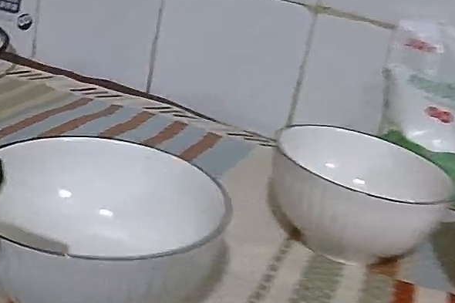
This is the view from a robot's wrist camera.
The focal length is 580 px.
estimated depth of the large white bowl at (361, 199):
0.301 metres
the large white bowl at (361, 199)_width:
0.101 metres
